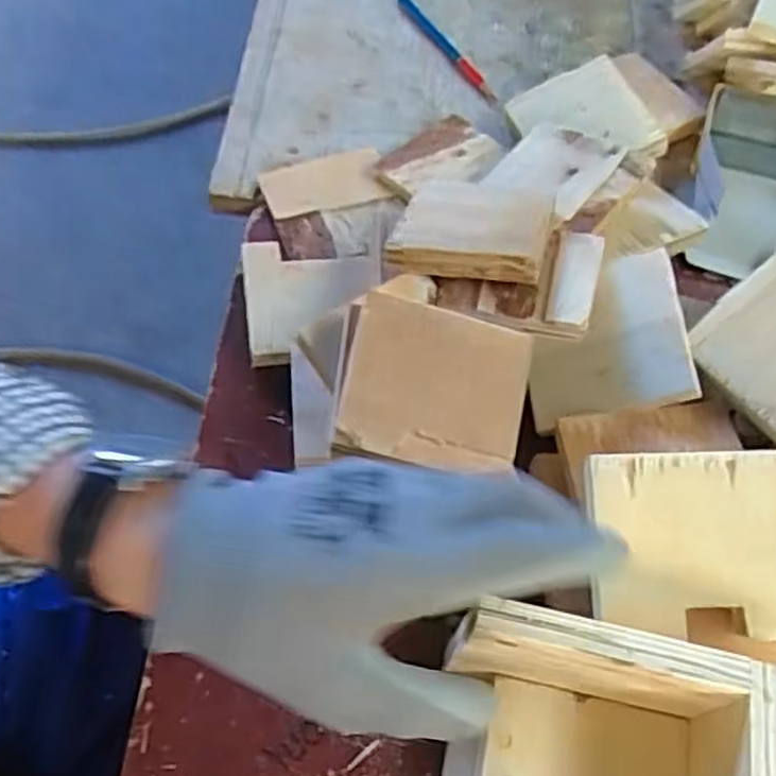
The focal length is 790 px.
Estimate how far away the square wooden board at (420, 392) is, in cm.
39.8
